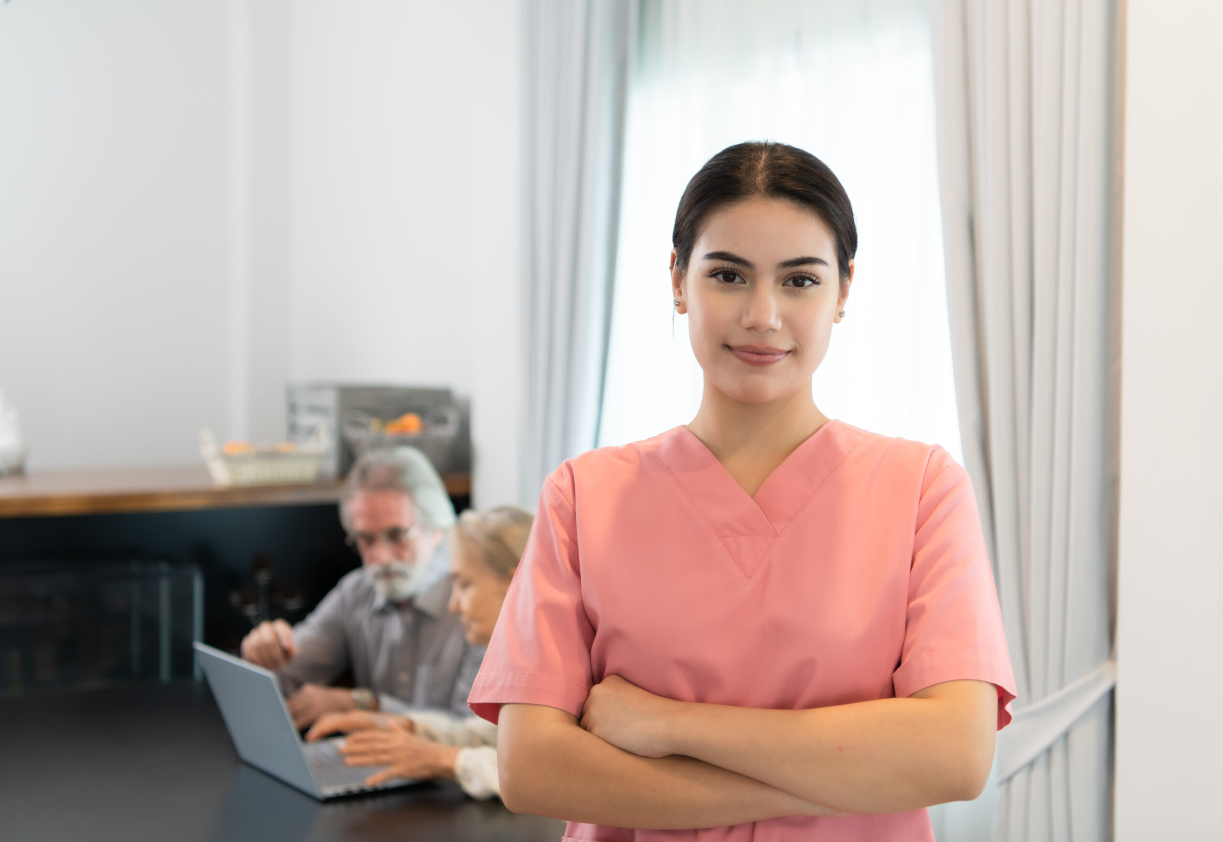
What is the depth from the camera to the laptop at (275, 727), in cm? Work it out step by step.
Edges: (192, 642), (359, 792)
Actual size parallel to the image plane ≈ 33.8 cm
Size in the image = √((359 - 192)² + (792 - 642)²) = 224 px
Focal length ≈ 990 px
Distance from the camera = focal length × actual size / size in the image = 990 × 33.8 / 224 = 149.4 cm
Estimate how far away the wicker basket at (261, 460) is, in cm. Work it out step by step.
Edges: (201, 453), (321, 471)
Actual size parallel to the image plane ≈ 33.3 cm
Size in the image = √((321 - 201)² + (471 - 453)²) = 121 px
Distance from the camera = focal length × actual size / size in the image = 990 × 33.3 / 121 = 272.5 cm
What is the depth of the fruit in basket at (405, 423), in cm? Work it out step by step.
Edges: (383, 425), (423, 425)
Actual size parallel to the image plane ≈ 11.4 cm
Size in the image = 423 - 383 = 40 px
Distance from the camera = focal length × actual size / size in the image = 990 × 11.4 / 40 = 282.1 cm
